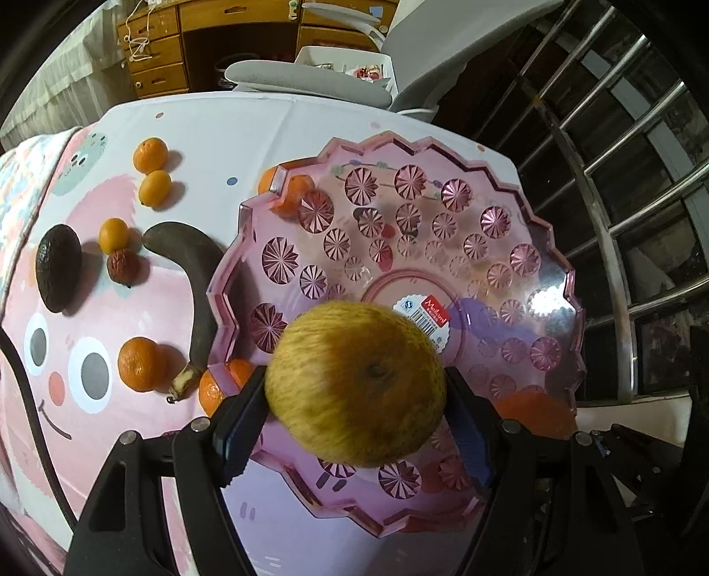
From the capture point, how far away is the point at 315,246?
0.18 meters

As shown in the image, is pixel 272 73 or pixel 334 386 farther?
pixel 272 73

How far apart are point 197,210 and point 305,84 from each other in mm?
218

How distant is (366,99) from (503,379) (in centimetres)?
36.1

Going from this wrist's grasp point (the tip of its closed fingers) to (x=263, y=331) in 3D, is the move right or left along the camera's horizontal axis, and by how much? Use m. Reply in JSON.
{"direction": "left", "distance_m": 0.049}

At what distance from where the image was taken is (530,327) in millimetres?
205

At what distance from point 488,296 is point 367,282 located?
11.5cm

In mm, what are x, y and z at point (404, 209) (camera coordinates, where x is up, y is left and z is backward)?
(77, -43, -216)

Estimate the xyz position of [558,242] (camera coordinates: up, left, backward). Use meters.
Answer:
(0.100, -0.349, -0.358)

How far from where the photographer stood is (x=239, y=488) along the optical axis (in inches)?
6.17

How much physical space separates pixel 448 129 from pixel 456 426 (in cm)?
89.0

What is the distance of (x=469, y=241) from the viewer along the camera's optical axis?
22.6cm

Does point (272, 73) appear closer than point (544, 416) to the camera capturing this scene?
No

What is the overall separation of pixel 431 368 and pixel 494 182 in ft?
0.64

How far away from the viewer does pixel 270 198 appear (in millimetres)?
149

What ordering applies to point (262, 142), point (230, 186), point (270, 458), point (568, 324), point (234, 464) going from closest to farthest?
1. point (234, 464)
2. point (270, 458)
3. point (568, 324)
4. point (230, 186)
5. point (262, 142)

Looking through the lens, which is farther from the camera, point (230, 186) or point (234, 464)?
point (230, 186)

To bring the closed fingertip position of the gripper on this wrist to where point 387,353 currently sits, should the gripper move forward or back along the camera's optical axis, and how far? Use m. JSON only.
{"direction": "back", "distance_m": 0.045}

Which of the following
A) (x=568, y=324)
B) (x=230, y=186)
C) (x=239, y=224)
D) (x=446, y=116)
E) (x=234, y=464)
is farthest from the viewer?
(x=446, y=116)

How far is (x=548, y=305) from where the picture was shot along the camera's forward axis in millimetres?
197

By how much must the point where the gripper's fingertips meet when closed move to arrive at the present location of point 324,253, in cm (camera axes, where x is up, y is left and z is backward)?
(6.8, 2.0, -6.1)

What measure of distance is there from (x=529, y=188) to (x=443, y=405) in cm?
53.6

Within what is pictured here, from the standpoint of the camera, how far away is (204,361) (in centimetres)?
16.3

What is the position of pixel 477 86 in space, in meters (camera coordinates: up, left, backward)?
(0.583, -0.341, -0.508)

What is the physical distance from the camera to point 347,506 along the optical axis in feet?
0.36

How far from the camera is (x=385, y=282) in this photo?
221mm

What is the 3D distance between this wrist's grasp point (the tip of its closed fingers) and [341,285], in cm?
8.7
